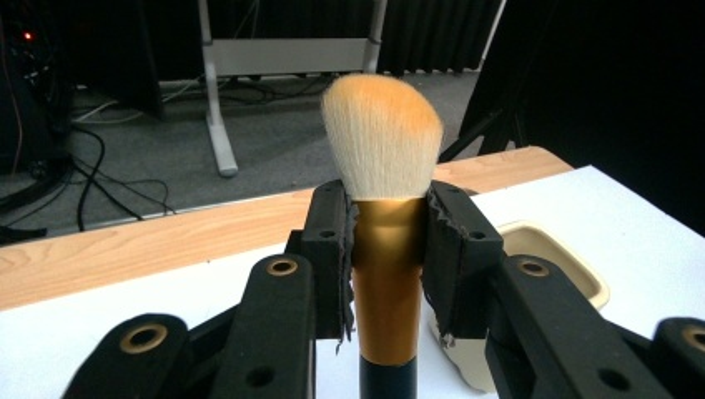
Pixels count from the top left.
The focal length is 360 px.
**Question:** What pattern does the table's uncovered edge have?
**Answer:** It has a light wood grain pattern.

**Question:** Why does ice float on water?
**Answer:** Ice floats because it is less dense than liquid water.

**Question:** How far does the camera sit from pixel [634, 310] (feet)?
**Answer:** 1.2

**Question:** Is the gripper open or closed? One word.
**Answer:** Closed

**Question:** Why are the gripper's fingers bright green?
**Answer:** They're black, not green.

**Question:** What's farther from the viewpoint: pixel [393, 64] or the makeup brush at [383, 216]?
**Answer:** pixel [393, 64]

